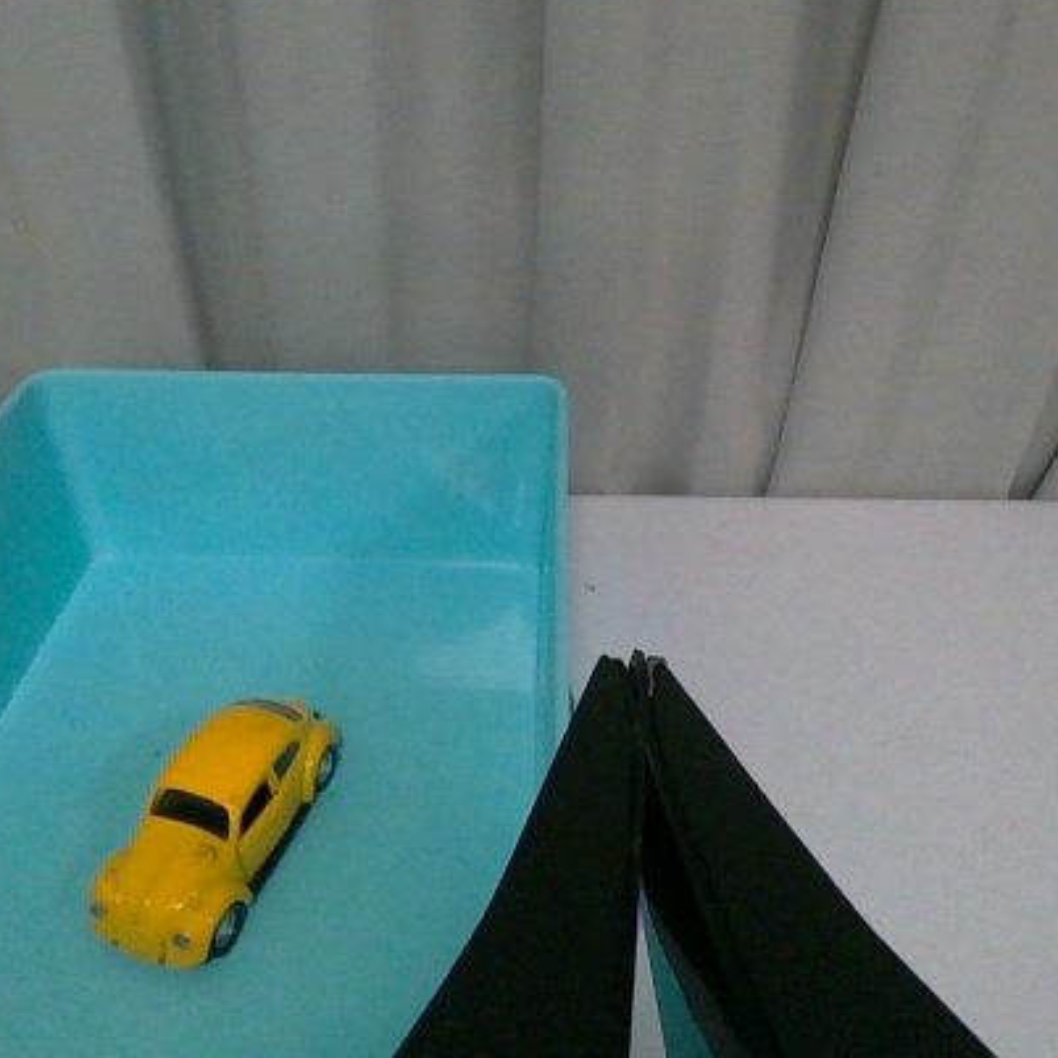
Input: Need the closer of the glossy yellow beetle toy car at x=248, y=769 and the turquoise plastic box at x=151, y=551 to the camera.
1: the glossy yellow beetle toy car
2: the turquoise plastic box
Output: 1
Input: How wide is the glossy yellow beetle toy car at x=248, y=769, so I know how far to open the claw?
1: 46 millimeters
2: 30 millimeters
3: 70 millimeters
Output: 1
Input: Sanity check: how long is the glossy yellow beetle toy car at x=248, y=769 really?
1: 95 millimeters
2: 167 millimeters
Output: 1
Input: Give an estimate of the distance between the glossy yellow beetle toy car at x=248, y=769 and the turquoise plastic box at x=151, y=551.
1: 41 millimeters
2: 428 millimeters
3: 195 millimeters
4: 89 millimeters
Output: 3
